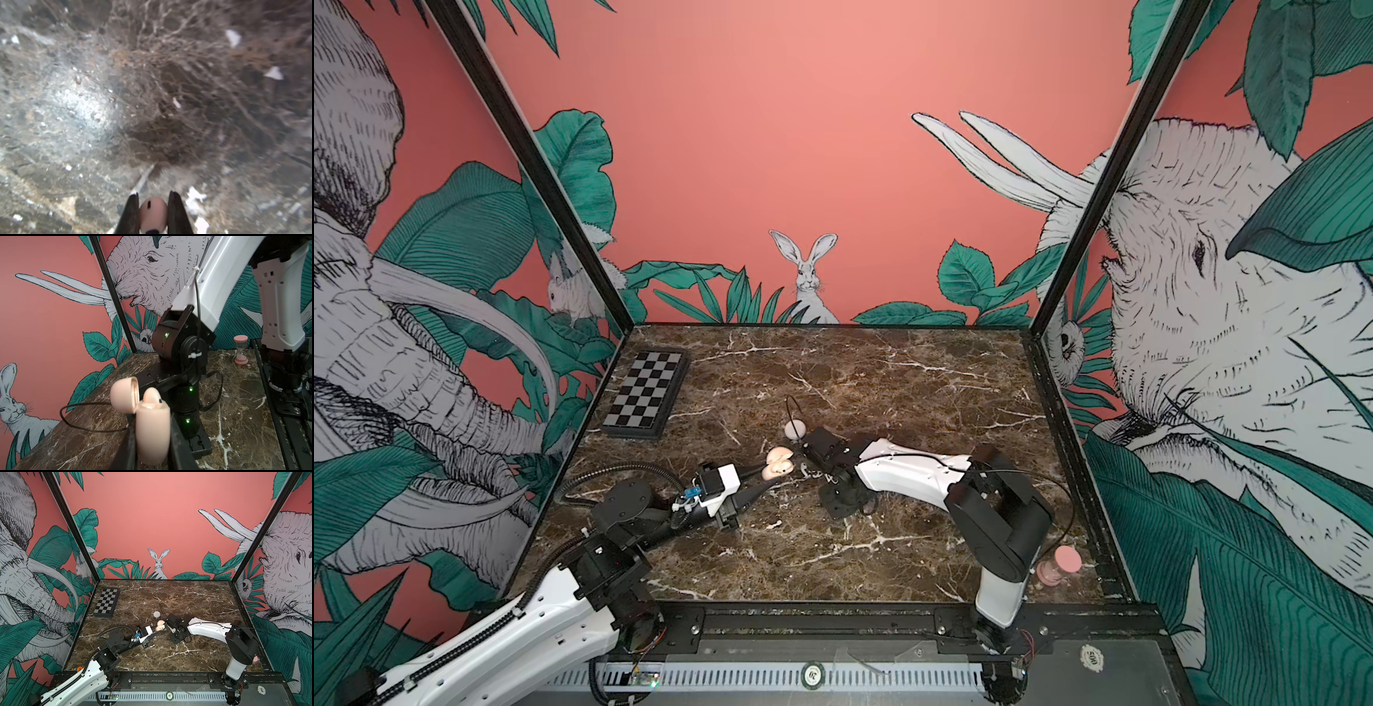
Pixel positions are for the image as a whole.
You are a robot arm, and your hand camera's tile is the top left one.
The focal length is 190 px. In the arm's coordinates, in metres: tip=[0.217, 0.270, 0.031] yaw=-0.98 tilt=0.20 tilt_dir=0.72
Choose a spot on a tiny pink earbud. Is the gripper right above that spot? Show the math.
Tiny pink earbud: at (152, 217)
Spot straight below the gripper: (149, 203)
Gap right in the picture ~ 0.002 m
Gap up in the picture ~ 0.003 m
Picture right, in the arm's axes = (cos(yaw), sin(yaw)) = (cos(-0.98), sin(-0.98)) = (0.557, -0.830)
Picture up, in the arm's axes = (-sin(yaw), cos(yaw)) = (0.830, 0.557)
Move = gap right * picture right + gap up * picture up = 0.002 * (0.557, -0.830) + 0.003 * (0.830, 0.557) = (0.004, 0.000) m
New position = tip + move = (0.217, 0.270) + (0.004, 0.000) = (0.221, 0.270) m
Distance to move = sqrt(0.004**2 + 0.000**2) = 0.004 m
Lined up (within 0.02 m)? 0.004 < 0.02, so yes
